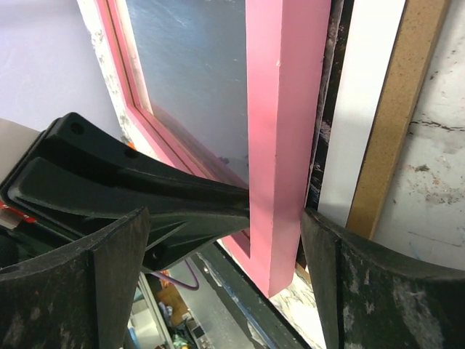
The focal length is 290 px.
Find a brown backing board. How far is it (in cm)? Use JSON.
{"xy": [422, 21], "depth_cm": 7.6}
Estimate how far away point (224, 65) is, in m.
0.166
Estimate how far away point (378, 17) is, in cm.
8.4
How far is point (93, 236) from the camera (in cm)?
10.4
